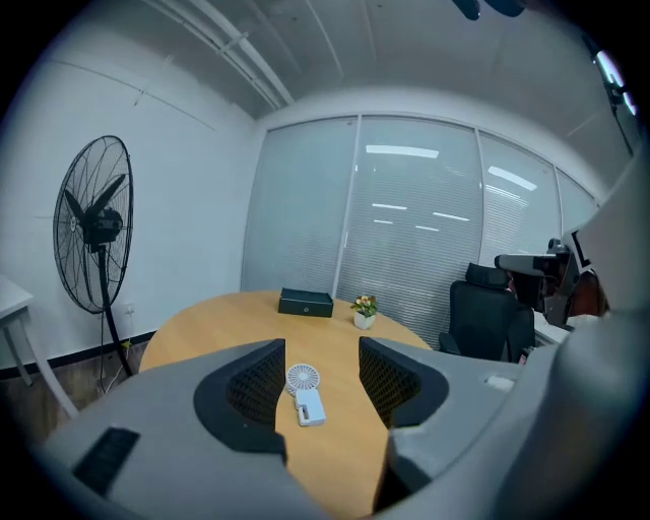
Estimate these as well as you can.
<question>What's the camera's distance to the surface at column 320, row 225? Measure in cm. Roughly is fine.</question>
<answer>Looks like 133 cm.</answer>
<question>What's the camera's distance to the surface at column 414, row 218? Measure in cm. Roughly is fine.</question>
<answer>Looks like 108 cm.</answer>
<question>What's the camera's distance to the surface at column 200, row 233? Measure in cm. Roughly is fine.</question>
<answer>Looks like 130 cm.</answer>
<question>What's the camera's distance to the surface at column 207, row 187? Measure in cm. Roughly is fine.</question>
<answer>Looks like 128 cm.</answer>
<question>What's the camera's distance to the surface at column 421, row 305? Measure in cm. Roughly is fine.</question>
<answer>Looks like 107 cm.</answer>
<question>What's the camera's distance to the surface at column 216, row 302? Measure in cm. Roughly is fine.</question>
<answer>Looks like 63 cm.</answer>
